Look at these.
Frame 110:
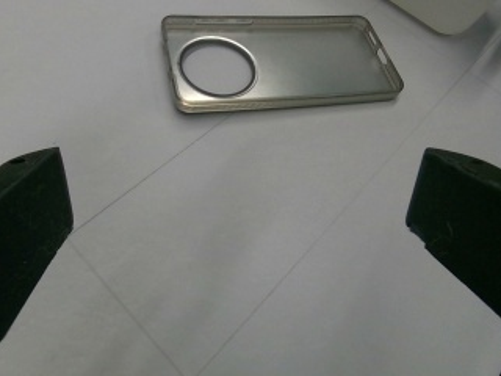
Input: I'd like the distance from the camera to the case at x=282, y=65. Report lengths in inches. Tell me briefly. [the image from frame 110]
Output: It's 9.8 in away.
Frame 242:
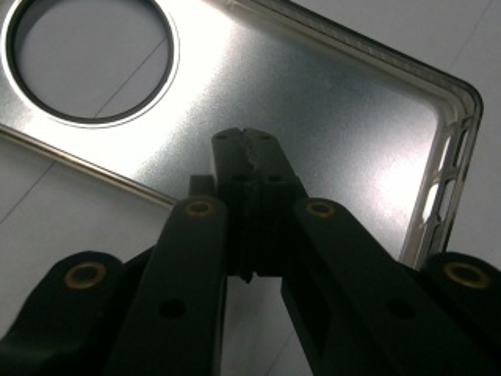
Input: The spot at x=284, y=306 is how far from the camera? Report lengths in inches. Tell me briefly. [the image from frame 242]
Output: I'd estimate 4.3 in.
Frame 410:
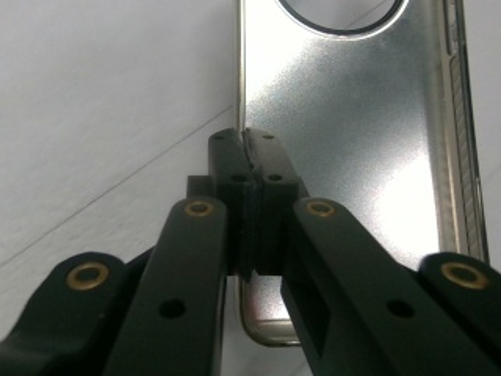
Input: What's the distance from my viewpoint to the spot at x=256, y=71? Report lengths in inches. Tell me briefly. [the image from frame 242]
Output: 4.9 in.
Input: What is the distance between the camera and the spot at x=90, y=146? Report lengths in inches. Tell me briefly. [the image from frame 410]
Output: It's 5.0 in away.
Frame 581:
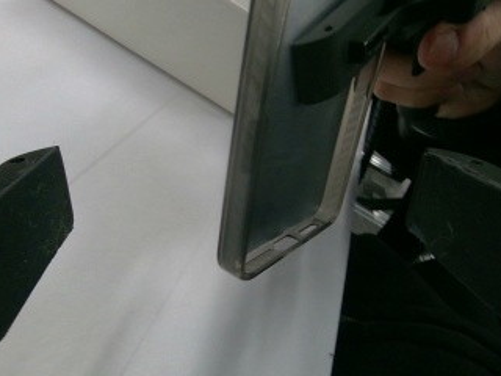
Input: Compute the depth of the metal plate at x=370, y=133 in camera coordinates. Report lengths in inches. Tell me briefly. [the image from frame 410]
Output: Depth: 5.3 in.
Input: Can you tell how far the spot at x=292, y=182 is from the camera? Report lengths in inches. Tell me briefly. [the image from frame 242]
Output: Close to 3.3 in.
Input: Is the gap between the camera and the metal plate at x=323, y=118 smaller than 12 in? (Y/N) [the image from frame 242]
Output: Y
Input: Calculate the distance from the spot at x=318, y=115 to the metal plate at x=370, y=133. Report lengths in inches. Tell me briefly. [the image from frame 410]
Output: Looks like 0.8 in.
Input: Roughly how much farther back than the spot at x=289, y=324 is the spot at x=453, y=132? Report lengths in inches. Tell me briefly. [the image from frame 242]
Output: 1.1 in farther.
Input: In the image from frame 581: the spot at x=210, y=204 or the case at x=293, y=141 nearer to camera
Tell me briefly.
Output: The case at x=293, y=141 is in front.
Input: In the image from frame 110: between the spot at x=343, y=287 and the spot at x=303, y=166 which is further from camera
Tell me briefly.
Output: The spot at x=303, y=166.
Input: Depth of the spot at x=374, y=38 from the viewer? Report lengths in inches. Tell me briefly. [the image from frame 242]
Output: 5.4 in or so.
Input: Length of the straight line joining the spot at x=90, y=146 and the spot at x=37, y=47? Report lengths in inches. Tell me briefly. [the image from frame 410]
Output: Roughly 2.0 in in a straight line.
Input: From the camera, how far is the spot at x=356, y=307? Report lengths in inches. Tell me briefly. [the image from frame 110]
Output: 7.2 in from the camera.
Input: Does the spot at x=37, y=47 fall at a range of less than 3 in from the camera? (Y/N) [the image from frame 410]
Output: N
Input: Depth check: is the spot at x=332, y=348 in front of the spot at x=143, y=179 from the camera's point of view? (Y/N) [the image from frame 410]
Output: Y
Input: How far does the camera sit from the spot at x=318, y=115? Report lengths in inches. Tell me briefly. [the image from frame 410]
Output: Its depth is about 5.3 in.
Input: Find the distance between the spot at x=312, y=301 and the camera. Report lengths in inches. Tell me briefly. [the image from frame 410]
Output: It's about 3.0 in away.
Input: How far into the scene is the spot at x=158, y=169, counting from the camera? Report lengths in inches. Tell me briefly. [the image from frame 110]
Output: Close to 7.6 in.
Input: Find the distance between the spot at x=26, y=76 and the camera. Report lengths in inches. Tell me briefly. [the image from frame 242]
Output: 4.1 in or so.
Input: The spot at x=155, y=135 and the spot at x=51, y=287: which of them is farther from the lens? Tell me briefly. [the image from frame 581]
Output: The spot at x=155, y=135 is the farther one.
